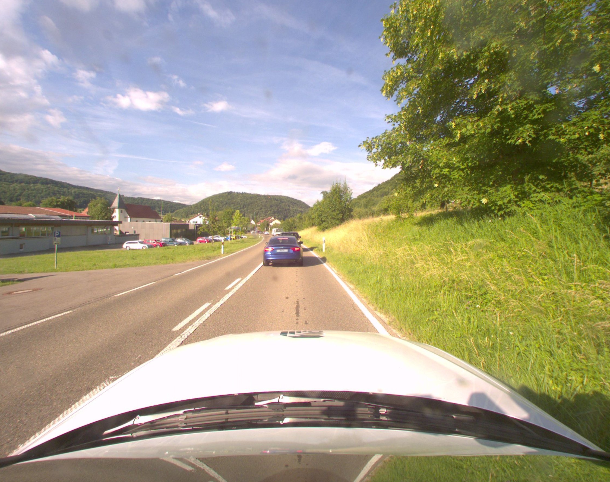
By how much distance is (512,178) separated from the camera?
9042mm

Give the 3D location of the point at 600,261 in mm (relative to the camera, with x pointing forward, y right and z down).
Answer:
(5010, 5418, 371)

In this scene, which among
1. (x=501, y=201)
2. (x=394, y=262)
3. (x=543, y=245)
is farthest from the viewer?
(x=394, y=262)

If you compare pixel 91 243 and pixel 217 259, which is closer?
pixel 217 259

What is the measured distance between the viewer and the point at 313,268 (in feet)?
36.3

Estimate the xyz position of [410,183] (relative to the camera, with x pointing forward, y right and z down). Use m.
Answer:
(11.72, 4.67, -2.53)

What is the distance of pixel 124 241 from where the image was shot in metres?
59.2

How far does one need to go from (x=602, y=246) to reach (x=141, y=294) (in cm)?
929

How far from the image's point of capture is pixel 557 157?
28.5 ft

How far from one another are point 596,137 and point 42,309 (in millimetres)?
13397

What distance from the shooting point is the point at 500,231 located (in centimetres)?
749

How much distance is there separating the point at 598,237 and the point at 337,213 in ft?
113

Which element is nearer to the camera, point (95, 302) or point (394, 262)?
point (95, 302)

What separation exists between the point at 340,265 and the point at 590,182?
818 centimetres

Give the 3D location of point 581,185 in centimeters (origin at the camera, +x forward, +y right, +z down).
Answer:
(791, 810, -162)

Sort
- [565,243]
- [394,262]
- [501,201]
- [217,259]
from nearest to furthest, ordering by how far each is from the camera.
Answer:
[565,243] < [501,201] < [394,262] < [217,259]

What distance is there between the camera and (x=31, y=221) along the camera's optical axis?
3793 cm

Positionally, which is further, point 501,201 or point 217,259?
point 217,259

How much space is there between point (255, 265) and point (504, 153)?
1096 cm

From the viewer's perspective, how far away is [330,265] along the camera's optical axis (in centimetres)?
1205

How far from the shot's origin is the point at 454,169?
426 inches

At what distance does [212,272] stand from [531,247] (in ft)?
31.6

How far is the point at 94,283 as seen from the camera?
8.96 meters
